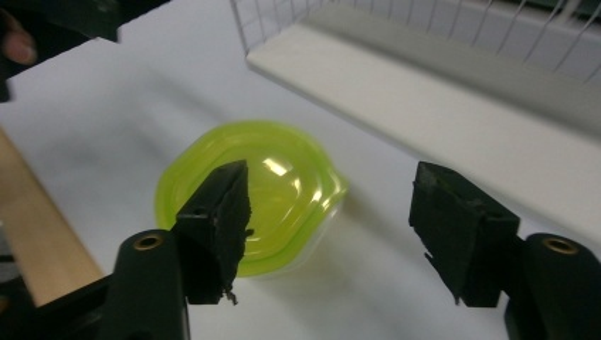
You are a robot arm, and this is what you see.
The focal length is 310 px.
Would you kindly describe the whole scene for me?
A pair of dark gripper fingers is open above a pale surface, with a round, green-lidded item near the left finger. A long white ledge and a white wire grid are behind it, and part of a hand shows at the upper left. The picture is somewhat blurry.
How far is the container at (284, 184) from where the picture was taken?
18.7 centimeters
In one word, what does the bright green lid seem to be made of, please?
Plastic
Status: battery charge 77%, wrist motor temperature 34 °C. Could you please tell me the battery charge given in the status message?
77%
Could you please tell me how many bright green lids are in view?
Just one
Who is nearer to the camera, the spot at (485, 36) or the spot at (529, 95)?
The spot at (529, 95)
